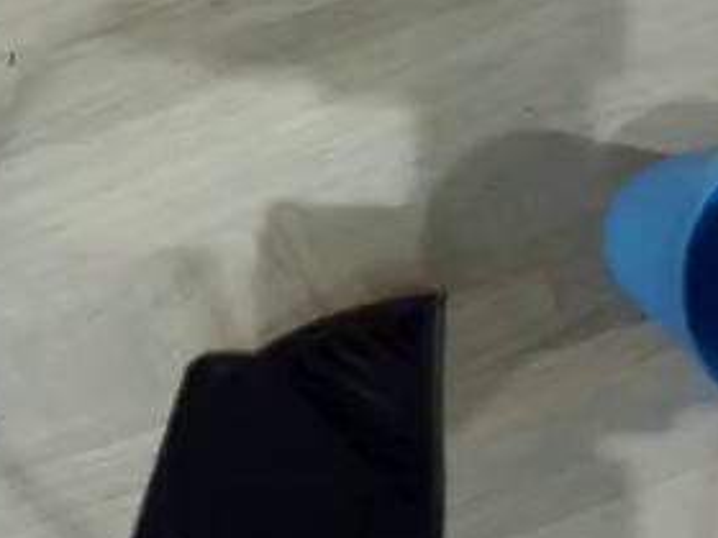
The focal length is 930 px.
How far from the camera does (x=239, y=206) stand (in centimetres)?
31.5

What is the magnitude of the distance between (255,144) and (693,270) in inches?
6.20

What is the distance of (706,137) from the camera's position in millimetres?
316

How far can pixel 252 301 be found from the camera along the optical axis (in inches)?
12.56

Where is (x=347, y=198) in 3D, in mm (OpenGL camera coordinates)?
(-3, 24, -316)

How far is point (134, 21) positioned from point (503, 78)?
0.121 meters

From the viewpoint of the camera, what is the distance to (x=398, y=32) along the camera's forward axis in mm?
310

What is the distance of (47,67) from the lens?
1.014 feet

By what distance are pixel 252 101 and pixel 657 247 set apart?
141mm

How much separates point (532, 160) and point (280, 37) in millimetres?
93

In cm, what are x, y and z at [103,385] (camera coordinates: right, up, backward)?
(-8.4, -3.9, -32.2)

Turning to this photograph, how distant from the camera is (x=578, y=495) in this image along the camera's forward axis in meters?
0.330

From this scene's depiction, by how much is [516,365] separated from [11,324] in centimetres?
16.9

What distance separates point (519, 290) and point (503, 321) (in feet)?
0.039

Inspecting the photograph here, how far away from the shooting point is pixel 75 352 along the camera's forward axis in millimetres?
320

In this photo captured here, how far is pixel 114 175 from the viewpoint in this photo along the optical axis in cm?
31.3

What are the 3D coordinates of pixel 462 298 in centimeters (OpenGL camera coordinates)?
(3.6, -1.0, -32.0)

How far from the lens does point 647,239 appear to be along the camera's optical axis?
258 mm
